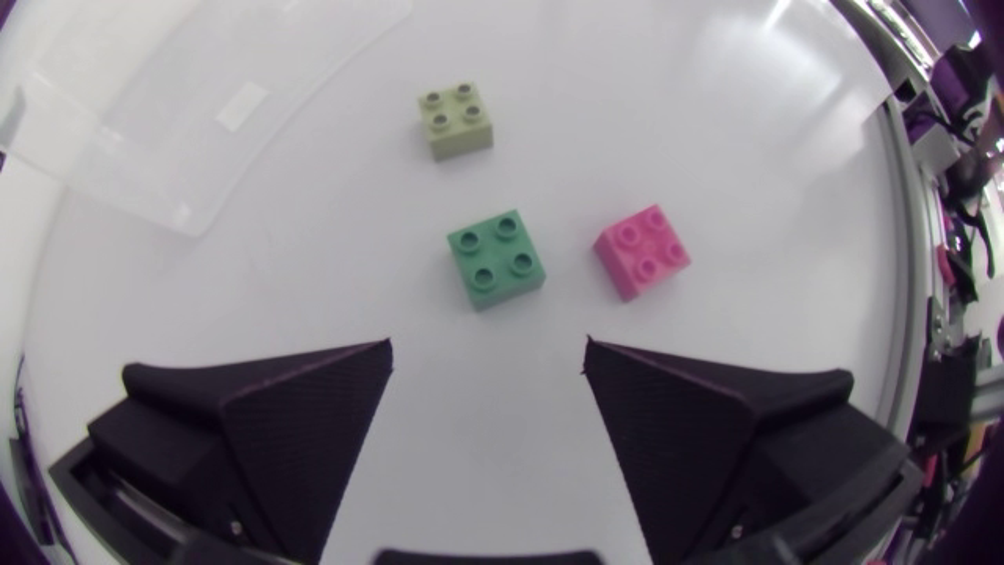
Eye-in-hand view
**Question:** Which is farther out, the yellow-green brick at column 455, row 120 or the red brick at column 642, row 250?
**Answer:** the yellow-green brick

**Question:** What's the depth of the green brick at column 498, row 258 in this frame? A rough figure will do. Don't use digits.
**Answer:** fourteen centimetres

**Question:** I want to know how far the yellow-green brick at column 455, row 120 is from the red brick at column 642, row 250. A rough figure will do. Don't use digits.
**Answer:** ten centimetres

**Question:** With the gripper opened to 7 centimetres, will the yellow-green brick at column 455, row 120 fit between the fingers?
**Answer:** yes

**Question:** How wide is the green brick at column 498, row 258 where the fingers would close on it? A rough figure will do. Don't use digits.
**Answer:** three centimetres

